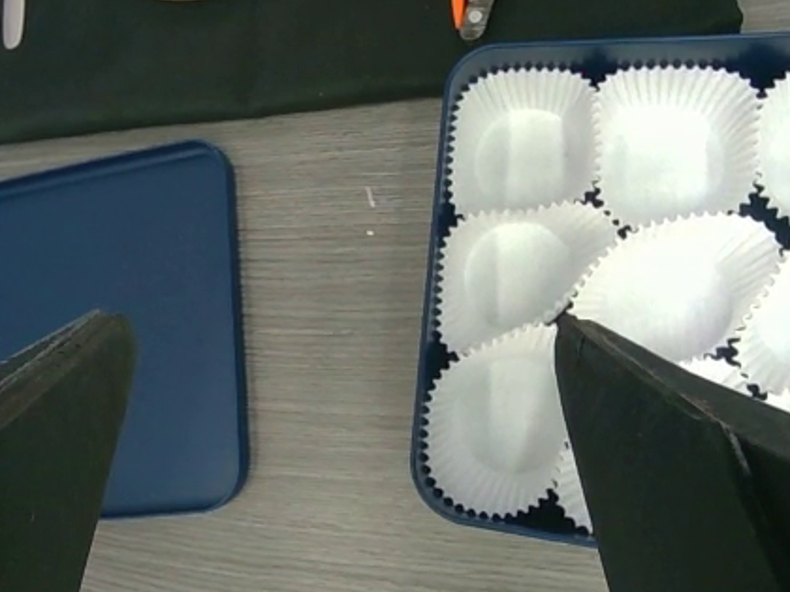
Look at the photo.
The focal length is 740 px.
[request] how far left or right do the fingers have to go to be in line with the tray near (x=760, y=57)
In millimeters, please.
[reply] About 156 millimeters to the right, I think.
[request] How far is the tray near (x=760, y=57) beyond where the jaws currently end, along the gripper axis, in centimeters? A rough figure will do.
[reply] Roughly 15 centimeters.
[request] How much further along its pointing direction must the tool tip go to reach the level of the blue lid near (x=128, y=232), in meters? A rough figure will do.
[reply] Roughly 0.18 meters.
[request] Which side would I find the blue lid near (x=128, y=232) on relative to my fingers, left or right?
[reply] Pretty sure it's left.
